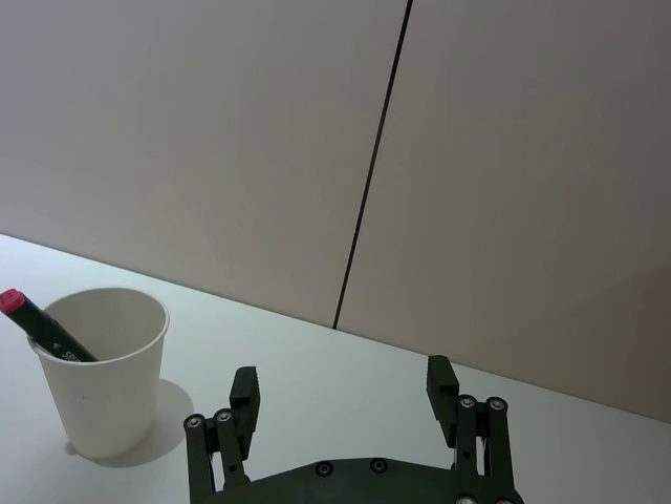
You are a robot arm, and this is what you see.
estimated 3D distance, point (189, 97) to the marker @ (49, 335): 27.7cm
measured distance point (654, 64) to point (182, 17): 42.1cm
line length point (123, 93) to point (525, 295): 49.2cm
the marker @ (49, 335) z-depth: 26.7cm
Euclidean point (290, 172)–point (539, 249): 27.2cm
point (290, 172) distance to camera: 44.7cm
